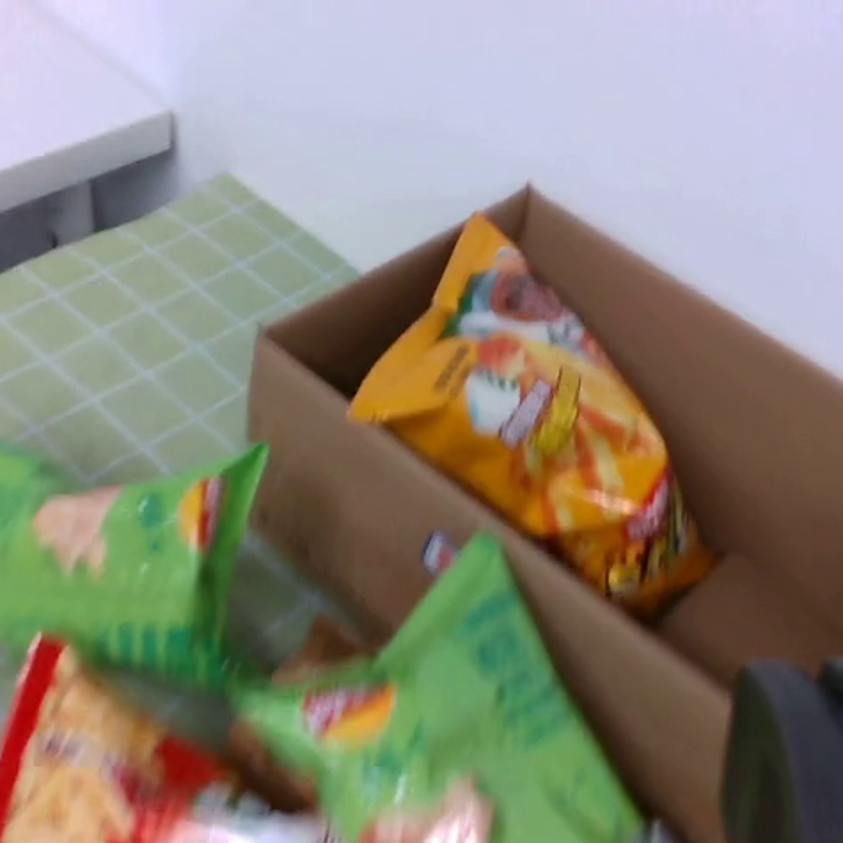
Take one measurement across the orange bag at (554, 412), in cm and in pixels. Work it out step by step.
Physical size ≈ 15.9 cm
Endpoints: (420, 319), (680, 499)
Size in pixels = √((680 − 420)² + (499 − 319)²) = 316 px
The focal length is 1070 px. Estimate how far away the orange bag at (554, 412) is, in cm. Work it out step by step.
Distance from the camera = focal length × physical size ÷ size in pixels = 1070 × 15.9 ÷ 316 = 53.8 cm
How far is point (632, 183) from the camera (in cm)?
57.4
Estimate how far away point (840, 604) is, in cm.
58.8
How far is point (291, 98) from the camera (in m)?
0.718
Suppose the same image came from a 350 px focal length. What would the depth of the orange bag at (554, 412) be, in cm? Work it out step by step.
Distance from the camera = focal length × physical size ÷ size in pixels = 350 × 15.9 ÷ 316 = 17.6 cm
